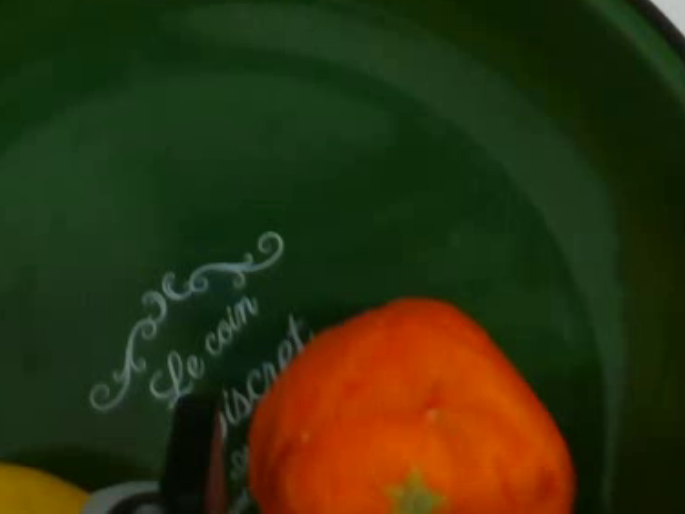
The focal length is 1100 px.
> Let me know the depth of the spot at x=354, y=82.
roughly 23.7 cm
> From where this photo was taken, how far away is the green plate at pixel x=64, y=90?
roughly 23.9 cm
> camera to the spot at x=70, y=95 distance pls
roughly 23.9 cm
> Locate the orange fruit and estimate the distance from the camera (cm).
x=412, y=445, 18.3 cm
